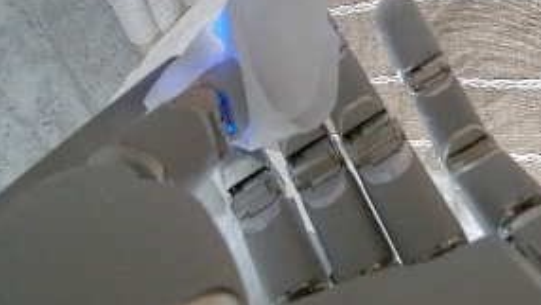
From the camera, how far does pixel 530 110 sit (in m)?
0.494

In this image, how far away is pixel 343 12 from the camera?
0.597m

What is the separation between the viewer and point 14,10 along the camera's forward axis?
813 millimetres

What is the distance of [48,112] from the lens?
87.9 centimetres

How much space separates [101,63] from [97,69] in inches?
0.59

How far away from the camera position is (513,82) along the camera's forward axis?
488 millimetres

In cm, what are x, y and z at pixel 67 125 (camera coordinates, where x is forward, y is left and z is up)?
(91.0, 40.5, 4.8)

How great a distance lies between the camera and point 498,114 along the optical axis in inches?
20.61

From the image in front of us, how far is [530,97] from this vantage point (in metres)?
0.486

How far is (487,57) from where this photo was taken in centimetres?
49.2

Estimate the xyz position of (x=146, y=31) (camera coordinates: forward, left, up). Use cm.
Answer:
(91.8, 25.2, 23.1)

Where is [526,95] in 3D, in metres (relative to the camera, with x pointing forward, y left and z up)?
(0.488, -0.318, 0.064)

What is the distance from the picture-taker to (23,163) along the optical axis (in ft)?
2.819
